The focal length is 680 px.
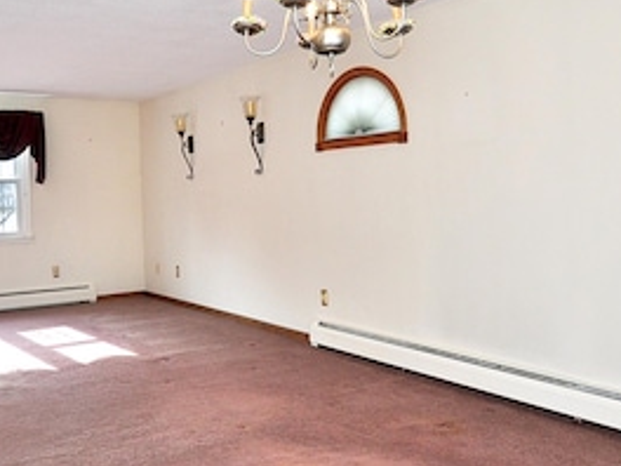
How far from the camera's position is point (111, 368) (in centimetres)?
465

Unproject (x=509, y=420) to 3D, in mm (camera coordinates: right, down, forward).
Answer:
(990, 936, 3686)

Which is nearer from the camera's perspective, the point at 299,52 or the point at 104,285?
the point at 299,52

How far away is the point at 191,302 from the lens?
6.98 metres

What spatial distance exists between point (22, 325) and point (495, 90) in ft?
14.9

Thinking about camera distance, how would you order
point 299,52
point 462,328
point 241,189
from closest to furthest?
point 462,328 < point 299,52 < point 241,189

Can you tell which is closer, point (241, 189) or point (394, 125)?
point (394, 125)

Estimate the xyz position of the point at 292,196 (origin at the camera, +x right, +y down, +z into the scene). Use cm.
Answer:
(-16, -31, 553)

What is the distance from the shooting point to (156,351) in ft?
16.8

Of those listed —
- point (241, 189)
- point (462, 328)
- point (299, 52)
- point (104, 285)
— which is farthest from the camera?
point (104, 285)

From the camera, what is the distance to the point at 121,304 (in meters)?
7.10

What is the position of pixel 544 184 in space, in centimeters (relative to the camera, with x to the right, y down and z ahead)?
(121, -27, 374)

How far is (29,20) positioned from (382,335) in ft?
10.1

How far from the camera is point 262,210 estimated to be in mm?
5893

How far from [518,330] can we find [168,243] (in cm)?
433

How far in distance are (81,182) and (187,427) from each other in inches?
177

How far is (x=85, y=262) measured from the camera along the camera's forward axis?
7.36m

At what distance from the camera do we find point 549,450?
3.29 m

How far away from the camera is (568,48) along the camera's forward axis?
11.7 feet

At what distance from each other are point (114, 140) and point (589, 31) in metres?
5.41

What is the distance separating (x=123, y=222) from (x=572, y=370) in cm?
529

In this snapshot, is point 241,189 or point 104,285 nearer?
point 241,189

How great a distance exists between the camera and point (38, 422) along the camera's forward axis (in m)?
3.58
